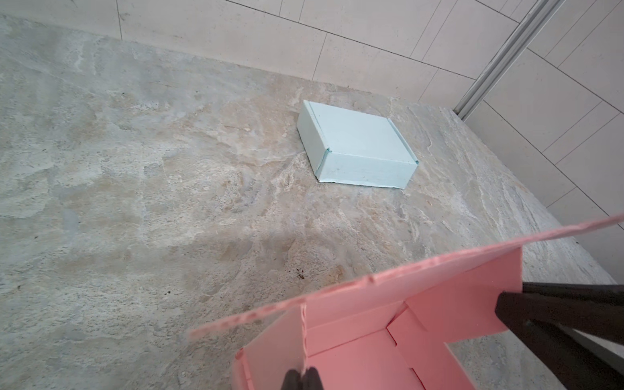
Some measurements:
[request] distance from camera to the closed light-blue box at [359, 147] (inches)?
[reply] 14.4 in
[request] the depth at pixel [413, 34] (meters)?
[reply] 0.613 m
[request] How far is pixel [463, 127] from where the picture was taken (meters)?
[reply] 0.722 m
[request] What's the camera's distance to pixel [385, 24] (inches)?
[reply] 22.7 in
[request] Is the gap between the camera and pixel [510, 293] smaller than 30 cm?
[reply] yes
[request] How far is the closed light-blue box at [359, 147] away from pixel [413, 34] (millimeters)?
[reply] 383 mm
